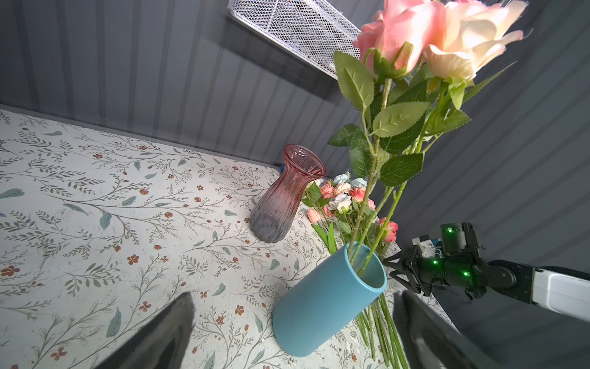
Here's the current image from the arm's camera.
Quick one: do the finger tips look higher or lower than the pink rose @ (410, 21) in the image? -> The finger tips are lower in the image.
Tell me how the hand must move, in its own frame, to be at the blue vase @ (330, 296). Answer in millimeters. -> Go 51 millimeters to the right, 167 millimeters down and 127 millimeters forward.
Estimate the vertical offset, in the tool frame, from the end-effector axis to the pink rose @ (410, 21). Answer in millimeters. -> In gripper coordinates, the vertical correction needed to align with the pink rose @ (410, 21) is 124 millimeters up.
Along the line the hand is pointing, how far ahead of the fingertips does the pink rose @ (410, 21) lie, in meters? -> That'd be 0.144 meters.
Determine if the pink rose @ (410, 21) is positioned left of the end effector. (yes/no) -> no
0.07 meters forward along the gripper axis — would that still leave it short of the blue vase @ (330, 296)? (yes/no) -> yes
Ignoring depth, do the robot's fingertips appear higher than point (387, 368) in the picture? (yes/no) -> Yes.
